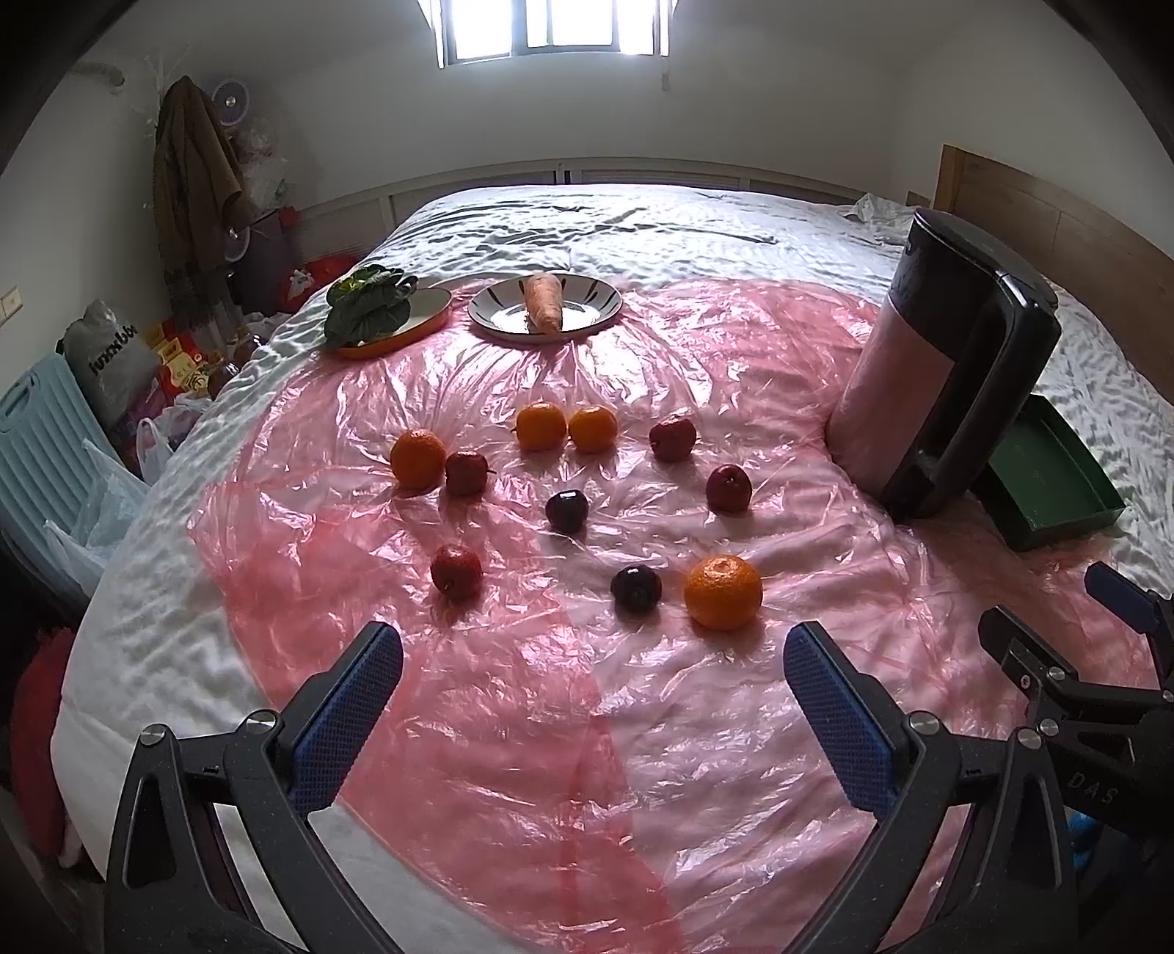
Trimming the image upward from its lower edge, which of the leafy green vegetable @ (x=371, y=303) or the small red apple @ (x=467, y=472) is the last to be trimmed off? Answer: the leafy green vegetable
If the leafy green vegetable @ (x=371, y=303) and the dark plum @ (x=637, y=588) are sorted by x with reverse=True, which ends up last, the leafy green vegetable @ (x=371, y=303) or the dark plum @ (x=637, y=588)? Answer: the leafy green vegetable
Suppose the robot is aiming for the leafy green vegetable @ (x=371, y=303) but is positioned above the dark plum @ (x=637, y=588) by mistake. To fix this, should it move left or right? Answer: left
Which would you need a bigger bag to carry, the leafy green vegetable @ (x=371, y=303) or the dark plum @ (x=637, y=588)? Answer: the leafy green vegetable
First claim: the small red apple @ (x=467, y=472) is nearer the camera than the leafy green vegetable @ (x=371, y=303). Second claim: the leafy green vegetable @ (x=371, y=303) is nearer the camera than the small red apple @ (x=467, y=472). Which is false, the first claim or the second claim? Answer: the second claim
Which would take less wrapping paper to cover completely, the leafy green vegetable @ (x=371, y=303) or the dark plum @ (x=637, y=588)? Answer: the dark plum
